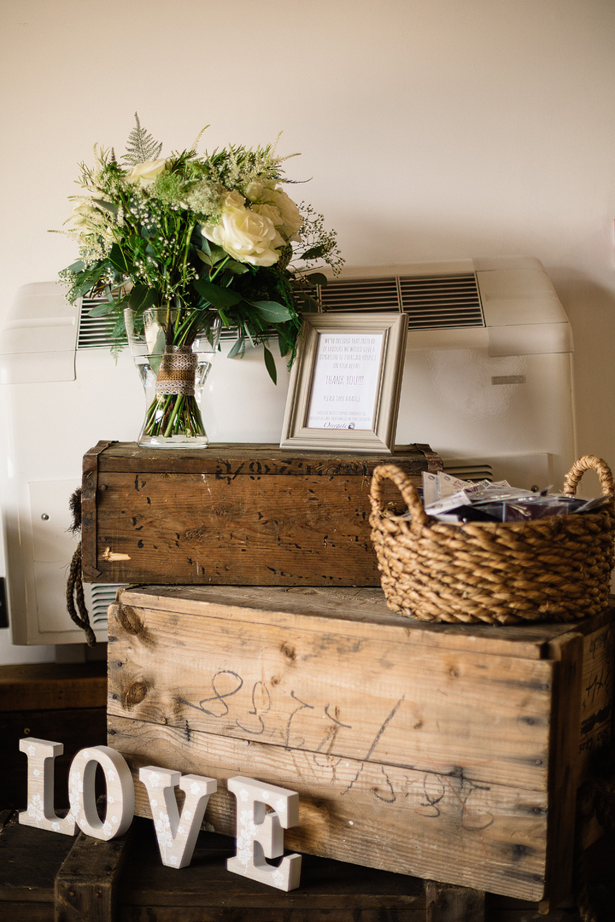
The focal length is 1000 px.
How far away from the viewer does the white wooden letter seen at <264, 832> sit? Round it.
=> Roughly 1.2 m.
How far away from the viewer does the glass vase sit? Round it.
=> Roughly 1.4 m.
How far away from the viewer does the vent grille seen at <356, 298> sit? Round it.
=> Roughly 1.6 m.
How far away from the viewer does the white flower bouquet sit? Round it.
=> Roughly 1.4 m.
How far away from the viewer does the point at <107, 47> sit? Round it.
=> Roughly 1.7 m.
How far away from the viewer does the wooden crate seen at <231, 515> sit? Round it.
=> Roughly 1.3 m.
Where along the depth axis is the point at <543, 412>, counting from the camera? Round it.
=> Roughly 1.5 m.
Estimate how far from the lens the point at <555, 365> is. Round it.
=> Roughly 1.5 m.
